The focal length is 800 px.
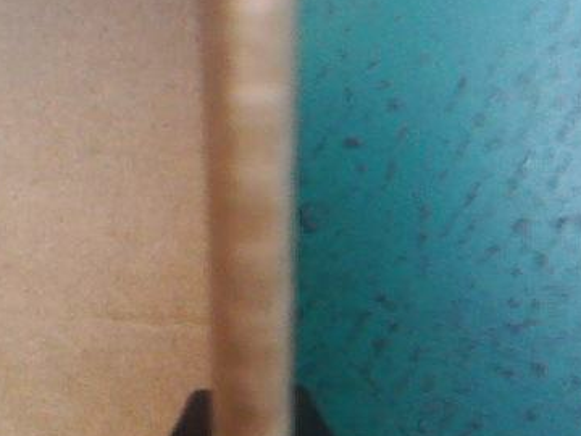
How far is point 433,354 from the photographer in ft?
0.709

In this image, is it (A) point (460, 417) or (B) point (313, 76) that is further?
(B) point (313, 76)

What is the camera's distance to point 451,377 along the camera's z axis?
0.214 meters

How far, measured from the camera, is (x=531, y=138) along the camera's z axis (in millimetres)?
216

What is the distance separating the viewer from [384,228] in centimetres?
22.6

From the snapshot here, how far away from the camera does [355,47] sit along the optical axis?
0.236 metres

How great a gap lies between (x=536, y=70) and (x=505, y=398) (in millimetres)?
86

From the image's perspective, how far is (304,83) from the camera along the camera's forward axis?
0.789 ft

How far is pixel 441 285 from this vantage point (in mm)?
218

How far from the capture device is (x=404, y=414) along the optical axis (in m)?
0.216

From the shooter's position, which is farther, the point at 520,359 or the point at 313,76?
the point at 313,76

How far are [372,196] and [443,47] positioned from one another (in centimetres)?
4.6

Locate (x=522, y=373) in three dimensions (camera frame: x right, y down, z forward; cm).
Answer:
(5.9, 4.0, 20.8)

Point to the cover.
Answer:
(252, 291)

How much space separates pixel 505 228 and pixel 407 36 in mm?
62

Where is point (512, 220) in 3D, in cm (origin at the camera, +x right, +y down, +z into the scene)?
(5.8, 0.1, 21.4)

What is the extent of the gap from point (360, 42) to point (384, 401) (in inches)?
4.04
